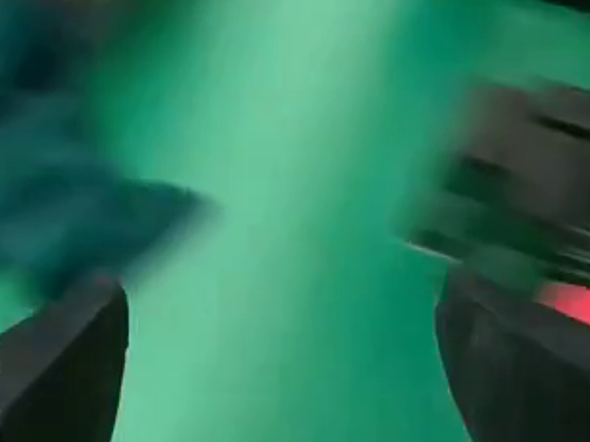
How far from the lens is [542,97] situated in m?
0.33

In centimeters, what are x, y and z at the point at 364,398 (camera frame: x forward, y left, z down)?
(31.4, -3.2, 8.7)

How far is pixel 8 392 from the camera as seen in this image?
61mm

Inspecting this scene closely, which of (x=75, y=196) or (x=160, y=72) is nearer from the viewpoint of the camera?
(x=75, y=196)

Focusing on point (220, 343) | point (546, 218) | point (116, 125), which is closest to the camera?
point (546, 218)

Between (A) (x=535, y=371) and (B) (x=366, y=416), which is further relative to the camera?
(B) (x=366, y=416)

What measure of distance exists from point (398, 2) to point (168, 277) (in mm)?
293

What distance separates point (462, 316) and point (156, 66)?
364mm

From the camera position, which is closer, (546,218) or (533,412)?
(533,412)

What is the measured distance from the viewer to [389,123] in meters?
0.42

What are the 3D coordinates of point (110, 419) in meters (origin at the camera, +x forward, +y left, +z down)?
(0.091, 0.028, 0.029)

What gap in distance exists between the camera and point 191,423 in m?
0.29

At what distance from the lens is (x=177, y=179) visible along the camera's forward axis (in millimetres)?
371

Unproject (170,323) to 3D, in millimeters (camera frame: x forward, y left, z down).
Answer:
(320, 66, 53)

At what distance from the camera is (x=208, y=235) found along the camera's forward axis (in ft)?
1.16

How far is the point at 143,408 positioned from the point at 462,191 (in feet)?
0.60

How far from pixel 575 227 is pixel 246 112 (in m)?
0.21

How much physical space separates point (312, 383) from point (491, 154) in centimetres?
13.9

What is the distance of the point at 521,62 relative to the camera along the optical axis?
1.524 ft

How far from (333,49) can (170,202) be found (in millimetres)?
181

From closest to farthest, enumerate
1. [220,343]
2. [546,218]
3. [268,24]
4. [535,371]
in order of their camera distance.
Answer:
1. [535,371]
2. [546,218]
3. [220,343]
4. [268,24]

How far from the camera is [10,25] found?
0.34m

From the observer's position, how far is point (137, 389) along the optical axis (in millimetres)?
300
